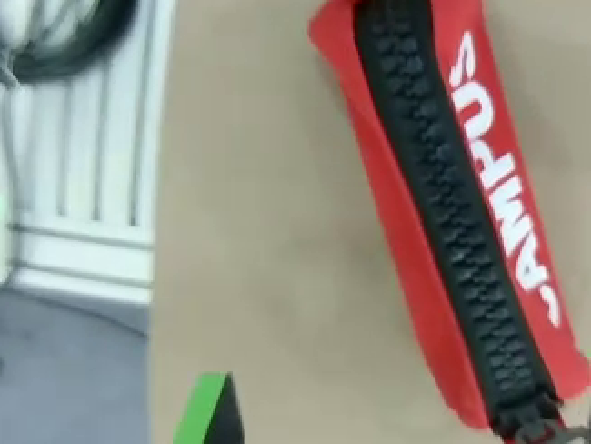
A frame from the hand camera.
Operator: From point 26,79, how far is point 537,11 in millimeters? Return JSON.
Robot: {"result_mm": 340}
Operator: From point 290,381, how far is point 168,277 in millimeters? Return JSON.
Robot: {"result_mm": 86}
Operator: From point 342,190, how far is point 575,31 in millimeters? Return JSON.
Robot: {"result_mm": 143}
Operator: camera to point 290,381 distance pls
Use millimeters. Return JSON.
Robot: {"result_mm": 356}
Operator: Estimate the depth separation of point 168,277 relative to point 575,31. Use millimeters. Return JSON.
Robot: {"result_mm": 52}
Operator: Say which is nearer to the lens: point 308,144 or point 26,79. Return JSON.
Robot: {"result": "point 308,144"}
